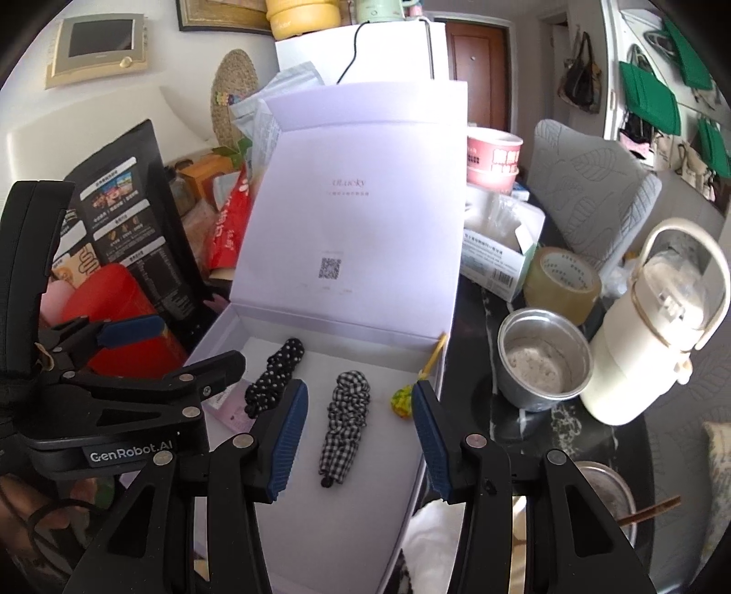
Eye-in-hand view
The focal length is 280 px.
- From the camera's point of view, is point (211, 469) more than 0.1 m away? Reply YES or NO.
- NO
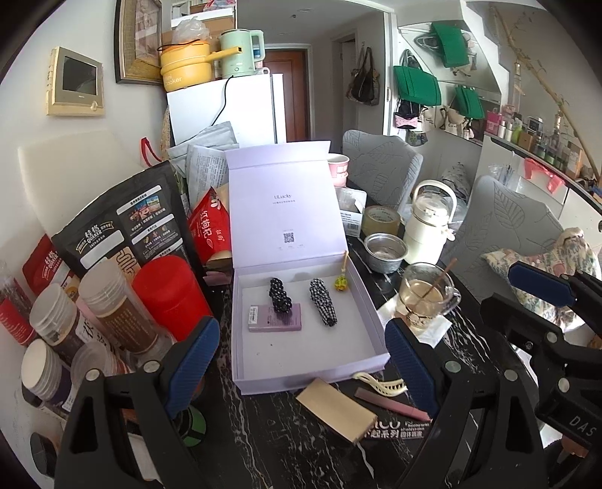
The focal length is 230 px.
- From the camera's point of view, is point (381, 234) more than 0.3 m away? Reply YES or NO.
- YES
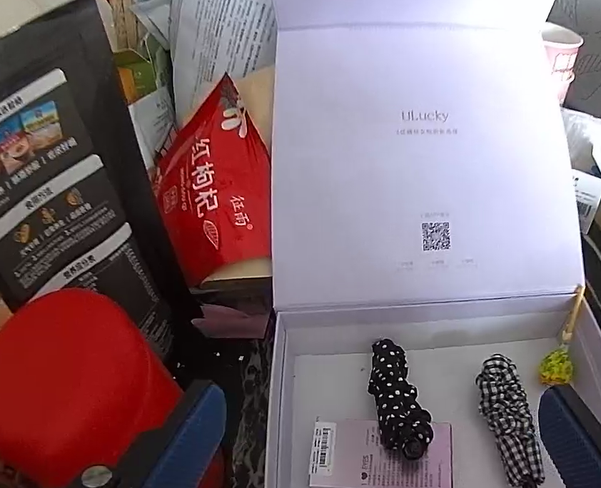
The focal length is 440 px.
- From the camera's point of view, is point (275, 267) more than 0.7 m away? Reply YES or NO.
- NO
